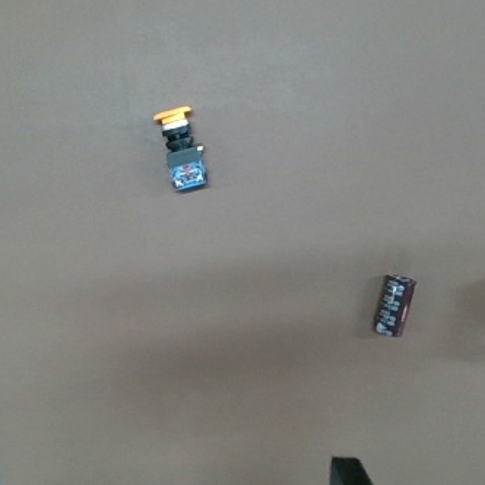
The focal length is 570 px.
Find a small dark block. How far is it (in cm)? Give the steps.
Location: (395, 306)
Opposite edges: (387, 334), (400, 276)
Size in pixels = √((400 - 387)² + (334 - 276)²) = 59 px
Actual size ≈ 6.4 cm
Distance = focal length × actual size / size in pixels = 570 × 6.4 / 59 = 61.8 cm
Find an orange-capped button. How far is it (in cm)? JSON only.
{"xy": [183, 154], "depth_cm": 56.6}
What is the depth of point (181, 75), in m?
0.575
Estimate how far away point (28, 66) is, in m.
0.576
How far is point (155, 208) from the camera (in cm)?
60.1
